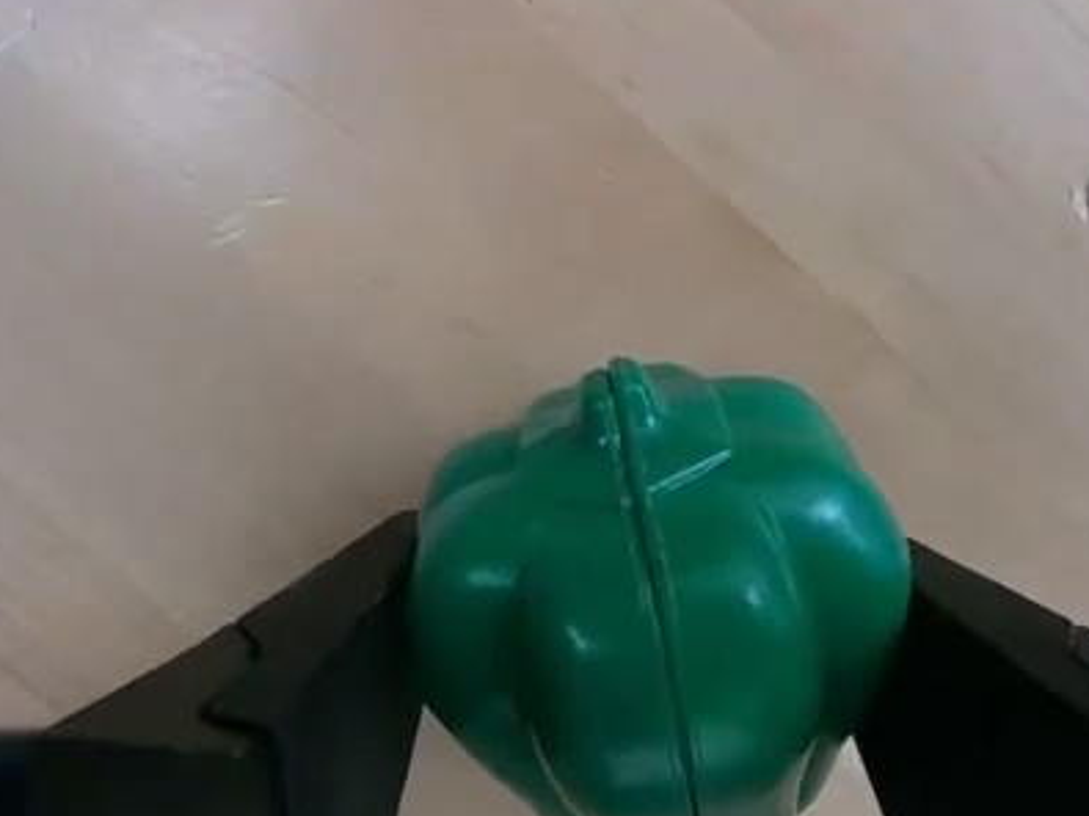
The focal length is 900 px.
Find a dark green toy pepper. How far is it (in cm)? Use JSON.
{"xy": [660, 596], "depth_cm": 7.5}
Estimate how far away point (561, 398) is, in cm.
9.4
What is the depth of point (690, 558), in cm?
7.5
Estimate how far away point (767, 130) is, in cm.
10.7
